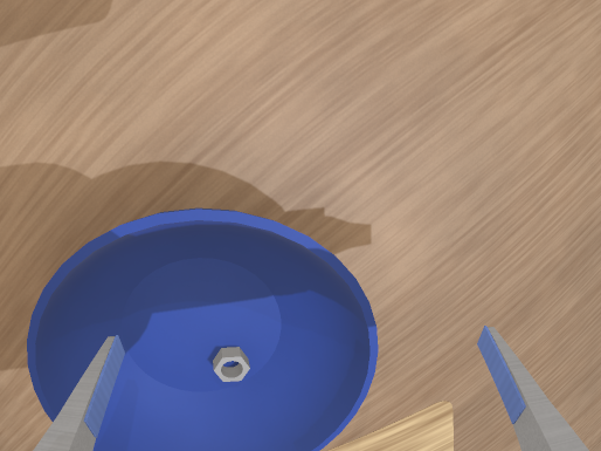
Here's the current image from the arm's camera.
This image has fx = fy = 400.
Which way is the nut from the fingertips, left or right, and how far? Use cm. -> 2.5 left
Give the horizontal offset in the image from the fingertips to the bowl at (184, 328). Use cm. -> 4.4 left
Give me the side offset to the surface at (12, 20), measured from the fingertips. Use cm. -> 9.6 left
How far must you still advance to be level with the bowl? Use cm. Leave out the unit. -> 3.4
